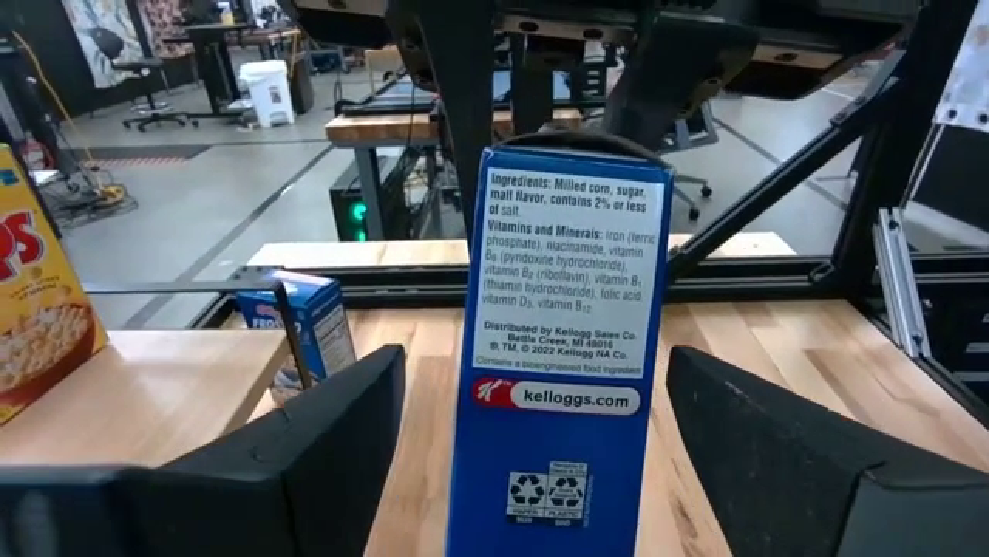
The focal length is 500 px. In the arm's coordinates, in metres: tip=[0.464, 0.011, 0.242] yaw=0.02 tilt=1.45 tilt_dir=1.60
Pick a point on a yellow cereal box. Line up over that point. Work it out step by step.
Yellow cereal box: at (53, 333)
Where the gripper would land: (543, 370)
Error right in the image ≈ -0.253 m
Error up in the image ≈ 0.135 m
Image right, in the arm's axes = (cos(yaw), sin(yaw)) = (cos(0.02), sin(0.02)) = (1.000, 0.020)
Image up, in the arm's axes = (-sin(yaw), cos(yaw)) = (-0.020, 1.000)
Move = error right × image right + error up × image up = -0.253 × (1.000, 0.020) + 0.135 × (-0.020, 1.000) = (-0.256, 0.130) m
Target = tip + move = (0.464, 0.011) + (-0.256, 0.130) = (0.208, 0.141) m
Distance to move = √((-0.256)² + 0.130²) = 0.287 m
Lined up already (within 0.02 m)? 0.287 ≥ 0.02, so no
